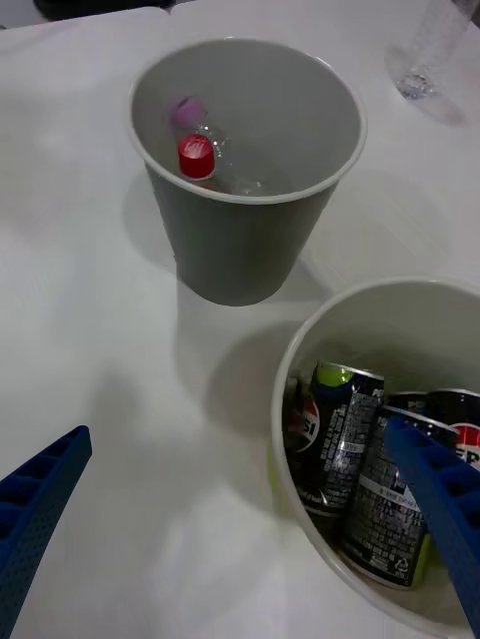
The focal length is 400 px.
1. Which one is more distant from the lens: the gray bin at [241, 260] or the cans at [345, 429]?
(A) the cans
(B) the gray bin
(B) the gray bin
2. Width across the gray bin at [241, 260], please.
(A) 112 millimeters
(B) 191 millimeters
(B) 191 millimeters
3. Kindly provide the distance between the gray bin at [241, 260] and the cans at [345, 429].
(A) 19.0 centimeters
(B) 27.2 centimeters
(A) 19.0 centimeters
